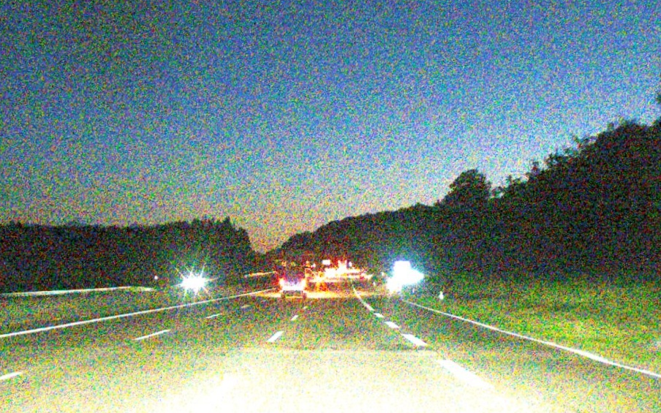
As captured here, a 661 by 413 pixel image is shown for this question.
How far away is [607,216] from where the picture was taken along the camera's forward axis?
5343cm

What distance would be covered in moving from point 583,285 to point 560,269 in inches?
177

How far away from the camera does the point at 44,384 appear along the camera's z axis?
1783 centimetres

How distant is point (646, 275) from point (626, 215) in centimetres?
487

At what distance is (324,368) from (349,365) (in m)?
0.65

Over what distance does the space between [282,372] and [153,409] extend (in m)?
6.39

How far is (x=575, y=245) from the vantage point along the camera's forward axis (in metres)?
54.7

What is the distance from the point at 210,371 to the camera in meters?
20.5

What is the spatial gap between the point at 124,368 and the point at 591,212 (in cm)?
3662

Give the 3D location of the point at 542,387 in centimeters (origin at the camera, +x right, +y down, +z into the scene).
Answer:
(323, 262, 1777)

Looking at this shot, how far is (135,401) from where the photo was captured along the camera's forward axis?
15.5 m

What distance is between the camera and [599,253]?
174 ft

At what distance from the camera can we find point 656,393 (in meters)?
17.0

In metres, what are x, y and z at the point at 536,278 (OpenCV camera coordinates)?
(10.92, 3.62, 62.38)

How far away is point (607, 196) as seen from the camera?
54339 mm

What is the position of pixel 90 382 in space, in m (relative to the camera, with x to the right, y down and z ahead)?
(-3.69, 2.58, 18.07)

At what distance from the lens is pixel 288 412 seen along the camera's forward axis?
14261 mm
